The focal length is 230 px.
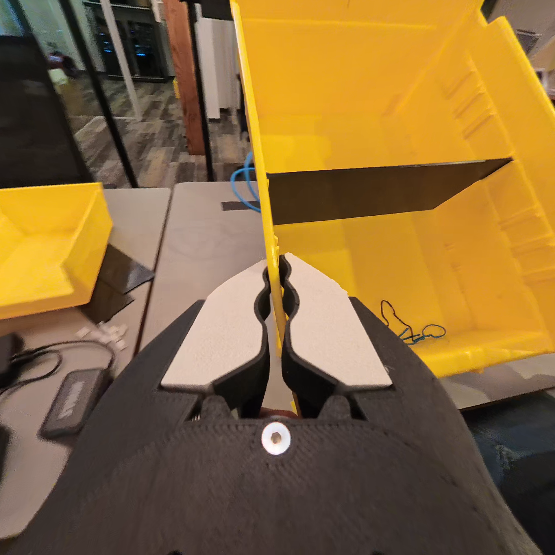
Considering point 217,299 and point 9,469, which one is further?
point 9,469

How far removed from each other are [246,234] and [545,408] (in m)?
0.650

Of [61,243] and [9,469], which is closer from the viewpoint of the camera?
[9,469]

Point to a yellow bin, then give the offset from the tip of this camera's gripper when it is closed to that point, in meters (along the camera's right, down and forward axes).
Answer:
[375, 114], offset (0.112, -0.176, 0.123)

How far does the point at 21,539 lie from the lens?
40 millimetres

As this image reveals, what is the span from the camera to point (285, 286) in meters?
0.102

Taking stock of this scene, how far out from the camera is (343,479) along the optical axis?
43 millimetres

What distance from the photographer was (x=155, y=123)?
3.378 meters

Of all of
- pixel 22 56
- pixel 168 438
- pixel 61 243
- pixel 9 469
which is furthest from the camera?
pixel 22 56

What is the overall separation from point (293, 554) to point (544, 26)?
8.400 meters

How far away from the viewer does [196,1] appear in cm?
124.4

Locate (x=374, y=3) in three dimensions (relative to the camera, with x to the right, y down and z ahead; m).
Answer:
(0.076, -0.214, 0.182)

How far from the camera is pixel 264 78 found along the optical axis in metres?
0.217

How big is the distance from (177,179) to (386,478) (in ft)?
8.537

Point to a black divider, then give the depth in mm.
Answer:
(375, 192), 191 mm

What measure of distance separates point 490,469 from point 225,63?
15.742 feet

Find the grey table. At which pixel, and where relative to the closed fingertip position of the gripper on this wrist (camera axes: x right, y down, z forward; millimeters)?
[204,240], offset (-179, -80, 427)

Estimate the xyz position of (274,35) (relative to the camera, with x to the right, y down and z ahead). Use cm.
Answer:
(-0.2, -19.7, 19.0)

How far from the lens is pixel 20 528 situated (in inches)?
9.47

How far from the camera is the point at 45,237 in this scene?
0.546m
